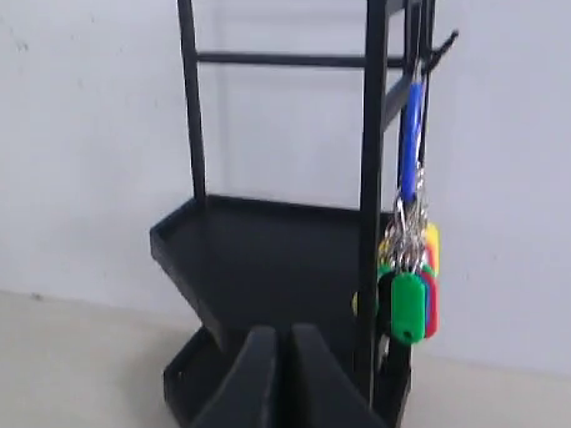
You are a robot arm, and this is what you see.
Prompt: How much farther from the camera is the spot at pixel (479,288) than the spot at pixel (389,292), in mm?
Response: 240 mm.

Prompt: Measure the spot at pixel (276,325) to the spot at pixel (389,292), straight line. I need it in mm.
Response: 80 mm.

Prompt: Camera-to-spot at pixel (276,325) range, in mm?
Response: 424 mm.

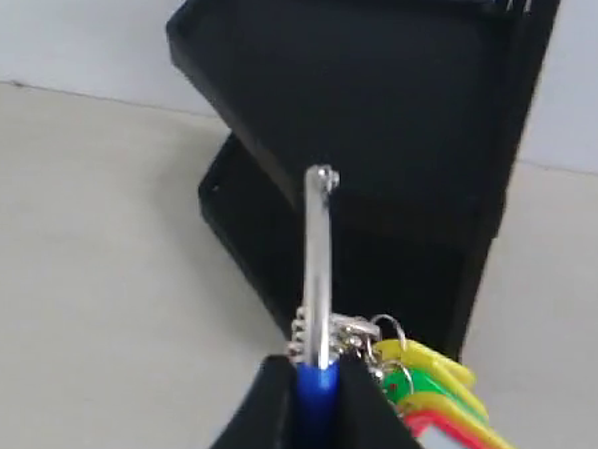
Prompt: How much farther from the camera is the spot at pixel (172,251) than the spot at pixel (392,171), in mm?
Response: 209 mm.

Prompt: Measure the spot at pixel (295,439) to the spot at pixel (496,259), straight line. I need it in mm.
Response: 491 mm.

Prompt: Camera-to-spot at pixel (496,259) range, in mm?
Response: 556 mm.

